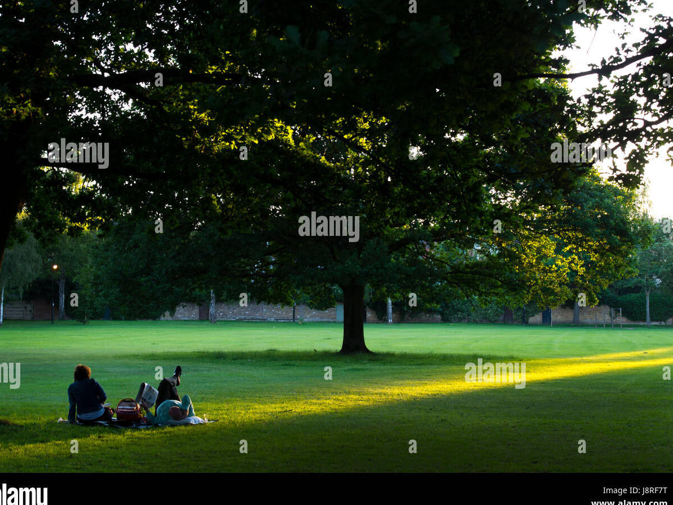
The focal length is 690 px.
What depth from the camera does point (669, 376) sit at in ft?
74.7

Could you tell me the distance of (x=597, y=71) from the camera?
33.2 ft

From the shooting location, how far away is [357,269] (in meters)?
27.4

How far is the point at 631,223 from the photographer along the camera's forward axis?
29.8 metres

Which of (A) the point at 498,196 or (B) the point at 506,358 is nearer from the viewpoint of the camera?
(A) the point at 498,196

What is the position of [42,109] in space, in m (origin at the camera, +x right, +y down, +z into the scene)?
(-4.91, -2.38, 11.45)

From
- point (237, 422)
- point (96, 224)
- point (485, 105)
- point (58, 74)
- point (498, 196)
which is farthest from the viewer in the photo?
point (498, 196)

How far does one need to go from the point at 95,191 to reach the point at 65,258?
211 feet

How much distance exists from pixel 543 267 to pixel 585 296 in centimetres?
227

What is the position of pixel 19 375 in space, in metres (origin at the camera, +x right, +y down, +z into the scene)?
(-10.69, 4.15, 23.10)

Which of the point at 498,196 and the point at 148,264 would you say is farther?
the point at 148,264

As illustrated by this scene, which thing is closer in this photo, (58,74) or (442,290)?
(58,74)

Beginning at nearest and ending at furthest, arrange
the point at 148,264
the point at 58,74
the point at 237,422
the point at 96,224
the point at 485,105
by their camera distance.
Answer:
the point at 485,105, the point at 58,74, the point at 237,422, the point at 96,224, the point at 148,264

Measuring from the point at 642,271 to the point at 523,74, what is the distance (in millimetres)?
74488

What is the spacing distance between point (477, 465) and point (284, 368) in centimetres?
1818

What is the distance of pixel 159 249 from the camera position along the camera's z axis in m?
28.9

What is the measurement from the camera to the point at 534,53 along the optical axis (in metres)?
9.52

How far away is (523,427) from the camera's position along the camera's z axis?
12.4m

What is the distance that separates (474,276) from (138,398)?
2117cm

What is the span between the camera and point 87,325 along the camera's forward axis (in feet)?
233

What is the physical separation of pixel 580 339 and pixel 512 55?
1755 inches

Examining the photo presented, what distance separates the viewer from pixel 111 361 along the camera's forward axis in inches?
1153

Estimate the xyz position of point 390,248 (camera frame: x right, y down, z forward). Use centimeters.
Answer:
(241, -18, 3097)
